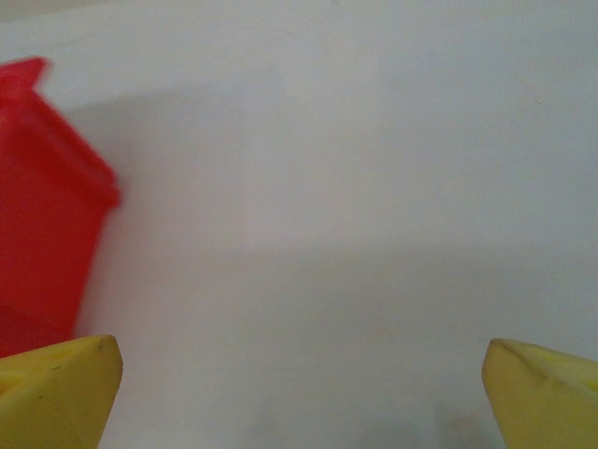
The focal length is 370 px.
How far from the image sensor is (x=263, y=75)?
0.867 feet

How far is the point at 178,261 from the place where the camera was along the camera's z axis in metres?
0.193

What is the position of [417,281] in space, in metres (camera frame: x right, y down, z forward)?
(0.054, 0.025, 0.164)

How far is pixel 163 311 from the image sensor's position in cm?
17.9

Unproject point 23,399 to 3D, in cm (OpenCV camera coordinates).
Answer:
(-4.8, 3.1, 6.4)

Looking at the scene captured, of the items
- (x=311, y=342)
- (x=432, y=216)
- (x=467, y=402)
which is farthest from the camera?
(x=432, y=216)

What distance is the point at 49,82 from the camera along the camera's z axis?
0.315 meters

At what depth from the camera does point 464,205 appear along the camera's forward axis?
0.589ft

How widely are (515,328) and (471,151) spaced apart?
0.314 feet

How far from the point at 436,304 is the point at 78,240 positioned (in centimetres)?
17.8

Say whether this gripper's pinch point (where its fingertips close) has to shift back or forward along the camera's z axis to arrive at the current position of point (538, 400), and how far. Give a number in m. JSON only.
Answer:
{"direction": "back", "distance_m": 0.020}

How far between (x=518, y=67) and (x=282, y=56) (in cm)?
15.7

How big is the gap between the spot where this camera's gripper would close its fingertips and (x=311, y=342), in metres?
0.067

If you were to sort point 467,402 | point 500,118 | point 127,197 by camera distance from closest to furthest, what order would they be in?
point 467,402, point 500,118, point 127,197

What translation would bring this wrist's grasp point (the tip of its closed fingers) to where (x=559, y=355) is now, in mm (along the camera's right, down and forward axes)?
(57, -4, -12)

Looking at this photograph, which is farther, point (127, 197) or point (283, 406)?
point (127, 197)

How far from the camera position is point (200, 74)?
28.0 centimetres

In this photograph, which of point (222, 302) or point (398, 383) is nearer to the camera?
point (398, 383)

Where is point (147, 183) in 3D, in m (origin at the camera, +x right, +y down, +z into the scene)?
(-0.093, -0.025, 0.228)

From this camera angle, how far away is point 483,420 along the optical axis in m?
0.132

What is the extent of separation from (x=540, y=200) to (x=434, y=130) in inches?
2.63

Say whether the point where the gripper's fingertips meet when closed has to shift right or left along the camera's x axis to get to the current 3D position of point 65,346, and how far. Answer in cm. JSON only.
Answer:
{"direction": "left", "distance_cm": 5.5}

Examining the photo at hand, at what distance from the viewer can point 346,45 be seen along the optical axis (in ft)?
0.872

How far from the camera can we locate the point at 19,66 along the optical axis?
0.175m

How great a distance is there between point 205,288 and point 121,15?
32.1cm

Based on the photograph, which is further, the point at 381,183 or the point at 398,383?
the point at 381,183
